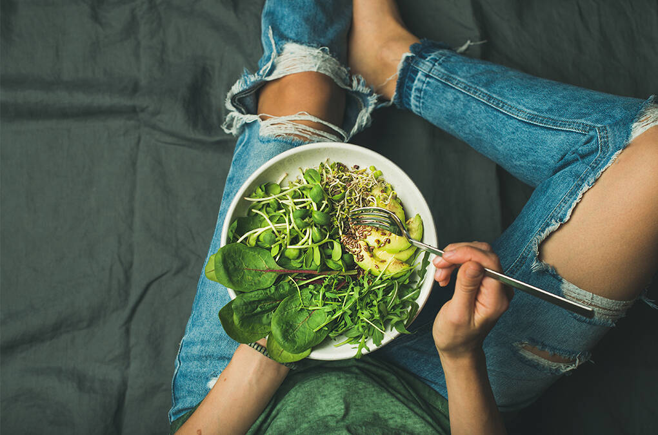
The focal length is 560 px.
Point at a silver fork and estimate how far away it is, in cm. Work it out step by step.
Pixel: (400, 231)
Opposite edges: (351, 211), (592, 315)
Size in pixels = sqrt((592 - 351)**2 + (315 - 211)**2) = 262 px
Physical size ~ 21.7 cm
Distance from the camera = focal length * physical size / size in pixels = 560 * 21.7 / 262 = 46.4 cm
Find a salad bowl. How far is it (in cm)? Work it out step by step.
Pixel: (349, 158)
Opposite edges: (295, 148), (416, 314)
Size in pixels = sqrt((416 - 295)**2 + (314 - 148)**2) = 205 px
Physical size ~ 17.9 cm
Distance from the camera = focal length * physical size / size in pixels = 560 * 17.9 / 205 = 48.9 cm
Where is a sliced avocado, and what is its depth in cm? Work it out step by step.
Pixel: (377, 262)
Opposite edges: (355, 254), (404, 271)
Size in pixels = sqrt((404 - 355)**2 + (271 - 254)**2) = 52 px
Physical size ~ 4.4 cm
Distance from the camera = focal length * physical size / size in pixels = 560 * 4.4 / 52 = 47.4 cm
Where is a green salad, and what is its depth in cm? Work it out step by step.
Pixel: (318, 265)
Opposite edges: (219, 312), (420, 229)
Size in pixels = sqrt((420 - 219)**2 + (312 - 229)**2) = 217 px
Physical size ~ 18.1 cm
Distance from the camera = focal length * physical size / size in pixels = 560 * 18.1 / 217 = 46.7 cm
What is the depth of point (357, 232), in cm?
47.6
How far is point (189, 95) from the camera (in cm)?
70.4
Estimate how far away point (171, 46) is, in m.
0.71
